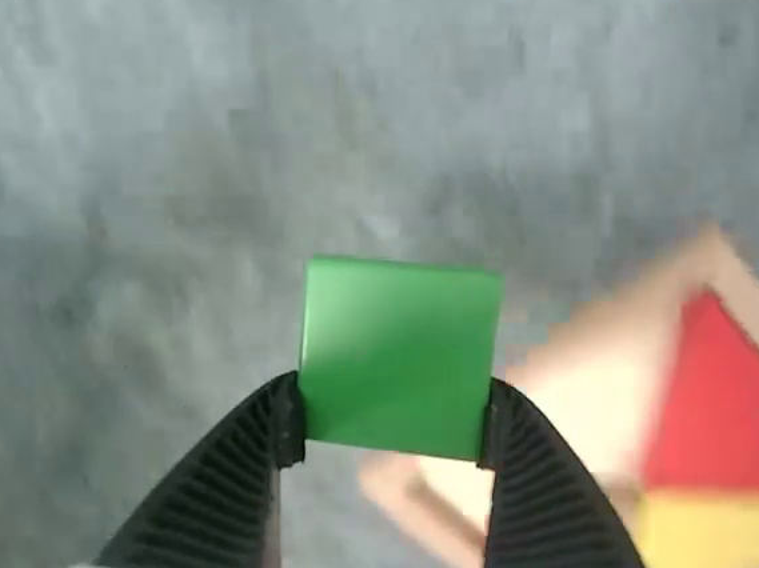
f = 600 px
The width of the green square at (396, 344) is 3.8 cm.
